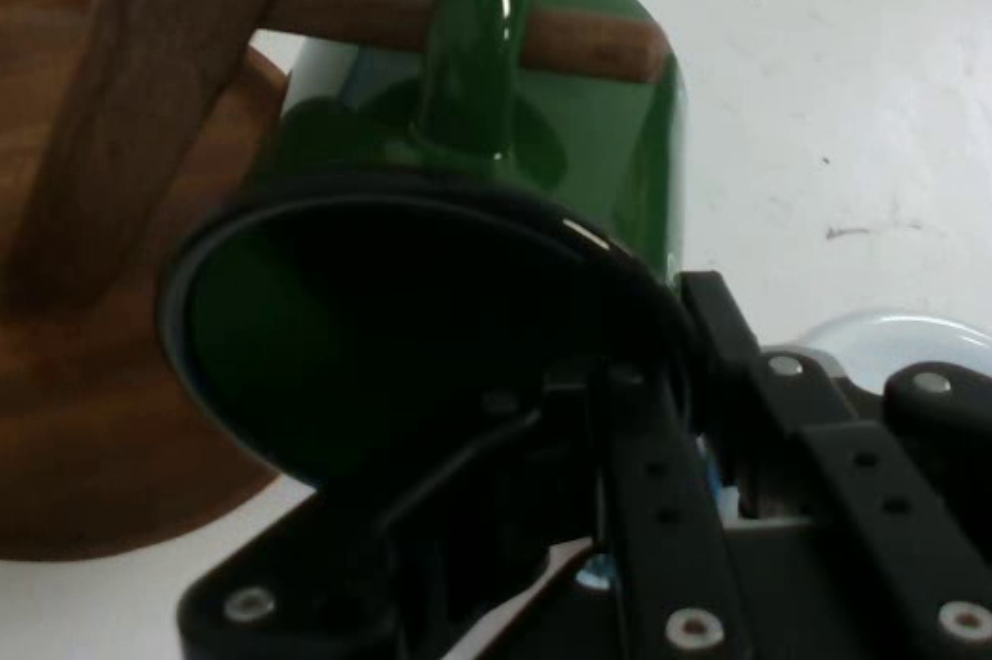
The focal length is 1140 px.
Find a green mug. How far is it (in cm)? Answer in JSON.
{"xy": [380, 294], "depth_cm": 22.0}
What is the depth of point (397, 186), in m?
0.15
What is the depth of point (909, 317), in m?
0.29
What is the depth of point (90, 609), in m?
0.26
